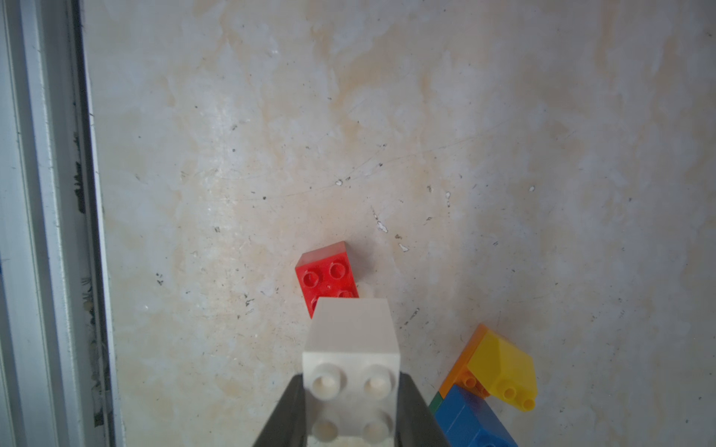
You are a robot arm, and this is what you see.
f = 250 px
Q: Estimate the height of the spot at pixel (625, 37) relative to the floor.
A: It's 0.0 centimetres up.
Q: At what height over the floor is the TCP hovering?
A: The drop is 9.3 centimetres.
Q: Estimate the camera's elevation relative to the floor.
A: The camera is at 17.8 centimetres.
